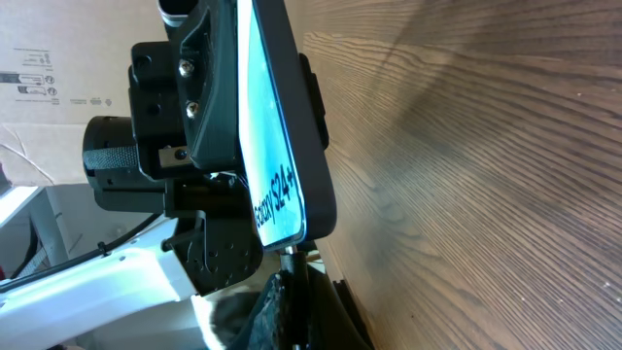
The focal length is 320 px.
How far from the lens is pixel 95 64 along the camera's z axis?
0.682m

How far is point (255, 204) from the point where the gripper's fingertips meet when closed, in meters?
0.045

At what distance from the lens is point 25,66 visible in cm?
66.0

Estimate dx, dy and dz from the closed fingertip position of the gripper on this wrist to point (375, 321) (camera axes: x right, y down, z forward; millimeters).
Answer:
(86, 151, 299)

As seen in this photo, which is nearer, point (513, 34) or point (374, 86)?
point (513, 34)

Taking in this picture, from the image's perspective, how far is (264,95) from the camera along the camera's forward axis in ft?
0.249

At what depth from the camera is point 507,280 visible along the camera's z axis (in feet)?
0.660

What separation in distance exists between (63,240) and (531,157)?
454.5 cm

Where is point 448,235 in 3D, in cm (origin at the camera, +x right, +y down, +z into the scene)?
(11.5, 5.1, 25.6)

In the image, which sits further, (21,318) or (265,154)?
(21,318)

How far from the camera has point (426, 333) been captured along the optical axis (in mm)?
290

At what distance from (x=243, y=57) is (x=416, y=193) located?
0.801ft

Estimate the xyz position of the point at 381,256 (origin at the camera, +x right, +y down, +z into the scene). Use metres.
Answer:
(0.088, 0.098, 0.374)

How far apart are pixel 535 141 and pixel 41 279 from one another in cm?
37.2

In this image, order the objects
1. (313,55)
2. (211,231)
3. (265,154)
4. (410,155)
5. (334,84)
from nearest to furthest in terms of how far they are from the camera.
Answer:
(265,154), (211,231), (410,155), (334,84), (313,55)

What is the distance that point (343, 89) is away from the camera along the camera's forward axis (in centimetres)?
47.8

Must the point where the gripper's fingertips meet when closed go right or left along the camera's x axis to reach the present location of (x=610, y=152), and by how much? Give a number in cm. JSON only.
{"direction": "right", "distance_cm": 14.1}

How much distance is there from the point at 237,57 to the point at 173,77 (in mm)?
69

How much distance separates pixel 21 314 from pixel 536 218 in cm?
36.5

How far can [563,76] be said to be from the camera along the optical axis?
0.536 ft

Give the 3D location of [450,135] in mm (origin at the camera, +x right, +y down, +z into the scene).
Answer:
(113, -30, 249)

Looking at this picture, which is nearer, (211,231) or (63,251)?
(211,231)

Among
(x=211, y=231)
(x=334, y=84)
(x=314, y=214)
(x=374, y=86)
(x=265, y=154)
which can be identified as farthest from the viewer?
(x=334, y=84)

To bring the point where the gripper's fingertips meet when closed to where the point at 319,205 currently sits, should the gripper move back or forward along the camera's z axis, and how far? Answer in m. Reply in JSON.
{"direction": "back", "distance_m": 0.032}

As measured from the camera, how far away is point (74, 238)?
359.2 centimetres

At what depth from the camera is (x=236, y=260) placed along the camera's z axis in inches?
9.90

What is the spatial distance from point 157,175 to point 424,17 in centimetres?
25.3
